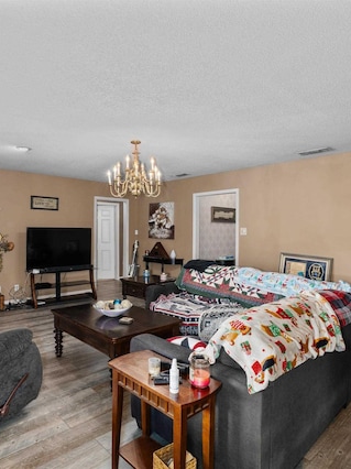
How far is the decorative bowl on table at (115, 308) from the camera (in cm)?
299.2
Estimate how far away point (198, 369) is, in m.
1.419
